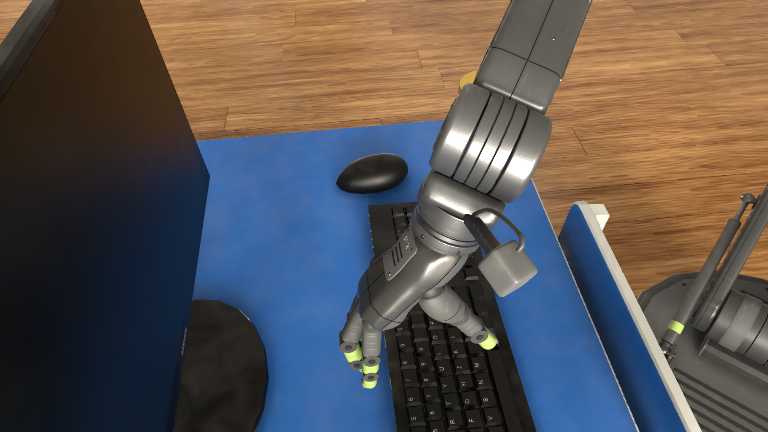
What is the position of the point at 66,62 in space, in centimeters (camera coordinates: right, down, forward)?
(-21.9, -10.6, 38.5)

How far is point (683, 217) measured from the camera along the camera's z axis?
177.7cm

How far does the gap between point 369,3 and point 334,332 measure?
8.493 feet

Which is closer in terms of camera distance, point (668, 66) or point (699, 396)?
point (699, 396)

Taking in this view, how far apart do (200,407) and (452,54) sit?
7.281 feet

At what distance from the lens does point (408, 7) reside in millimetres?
2871

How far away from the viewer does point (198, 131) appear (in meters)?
2.188

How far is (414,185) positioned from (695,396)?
751 mm

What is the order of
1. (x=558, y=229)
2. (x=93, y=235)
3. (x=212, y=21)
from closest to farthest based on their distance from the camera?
(x=93, y=235), (x=558, y=229), (x=212, y=21)

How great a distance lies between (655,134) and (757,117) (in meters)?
0.422

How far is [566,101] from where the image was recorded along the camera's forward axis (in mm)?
2243

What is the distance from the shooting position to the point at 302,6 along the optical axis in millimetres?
2921

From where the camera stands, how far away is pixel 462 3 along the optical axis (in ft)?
9.453

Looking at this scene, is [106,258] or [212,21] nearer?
[106,258]

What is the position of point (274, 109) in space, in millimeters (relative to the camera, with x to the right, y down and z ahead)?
(-446, -433, 2275)

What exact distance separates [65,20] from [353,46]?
231.5cm

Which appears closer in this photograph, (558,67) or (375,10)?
(558,67)

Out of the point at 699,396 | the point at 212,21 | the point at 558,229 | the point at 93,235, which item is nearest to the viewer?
the point at 93,235

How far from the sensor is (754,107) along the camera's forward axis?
7.122 feet

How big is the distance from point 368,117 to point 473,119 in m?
1.870

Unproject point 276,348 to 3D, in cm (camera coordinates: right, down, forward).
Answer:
(-12.2, 15.1, 63.7)

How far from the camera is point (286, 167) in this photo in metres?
0.859

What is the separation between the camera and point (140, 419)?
0.421 meters
